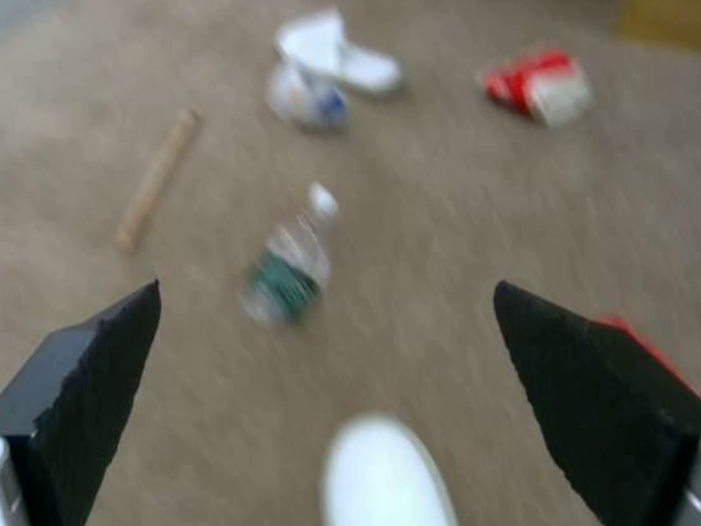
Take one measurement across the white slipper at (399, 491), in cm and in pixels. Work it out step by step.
Real size ≈ 10.9 cm
Endpoints: (322, 491), (446, 491)
Size in pixels = 446 − 322 = 124 px
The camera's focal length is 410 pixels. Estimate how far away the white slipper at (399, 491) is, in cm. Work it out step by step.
Depth = focal length × real size ÷ size in pixels = 410 × 10.9 ÷ 124 = 36.0 cm
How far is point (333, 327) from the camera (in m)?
0.48
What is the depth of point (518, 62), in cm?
72.1
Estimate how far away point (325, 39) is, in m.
0.75
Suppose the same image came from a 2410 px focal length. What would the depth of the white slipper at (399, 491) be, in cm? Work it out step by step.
Depth = focal length × real size ÷ size in pixels = 2410 × 10.9 ÷ 124 = 211.8 cm
